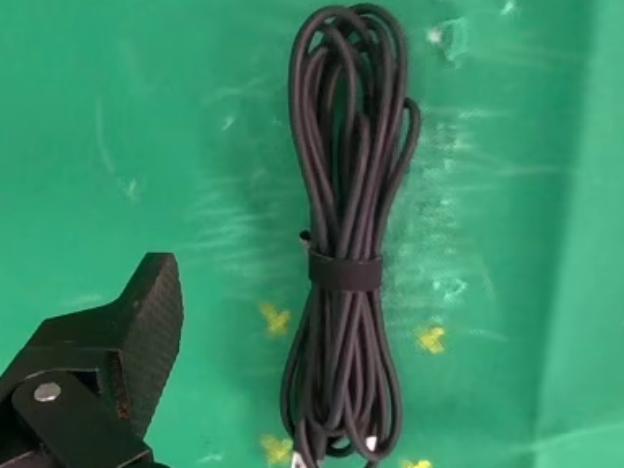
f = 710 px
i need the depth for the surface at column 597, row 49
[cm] About 25.2 cm
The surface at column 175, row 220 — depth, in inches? About 11.7 in
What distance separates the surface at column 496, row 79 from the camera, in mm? About 261 mm
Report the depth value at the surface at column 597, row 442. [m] About 0.290 m
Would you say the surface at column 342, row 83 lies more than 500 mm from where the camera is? Nope
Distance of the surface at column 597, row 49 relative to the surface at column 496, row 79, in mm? About 38 mm
